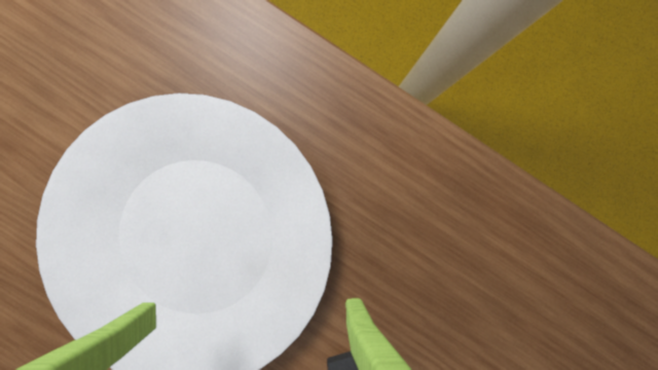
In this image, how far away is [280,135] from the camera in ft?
0.587

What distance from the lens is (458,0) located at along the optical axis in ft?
3.414

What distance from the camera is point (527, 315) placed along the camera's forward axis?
200 mm

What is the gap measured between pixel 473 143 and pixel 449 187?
33mm

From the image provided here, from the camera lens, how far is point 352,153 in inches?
7.82

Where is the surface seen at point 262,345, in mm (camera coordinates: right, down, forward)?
(-41, 99, 185)

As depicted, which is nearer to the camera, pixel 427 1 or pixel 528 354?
pixel 528 354

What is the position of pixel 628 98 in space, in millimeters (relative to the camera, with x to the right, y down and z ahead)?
(1040, -302, 1044)

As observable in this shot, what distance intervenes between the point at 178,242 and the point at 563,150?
1.264 meters

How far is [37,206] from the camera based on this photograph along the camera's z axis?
201mm

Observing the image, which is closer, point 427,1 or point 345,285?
point 345,285

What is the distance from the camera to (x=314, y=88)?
0.649ft

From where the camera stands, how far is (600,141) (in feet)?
3.439

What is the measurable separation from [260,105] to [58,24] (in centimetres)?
14.4

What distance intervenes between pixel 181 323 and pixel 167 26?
195mm

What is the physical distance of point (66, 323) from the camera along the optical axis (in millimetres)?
183
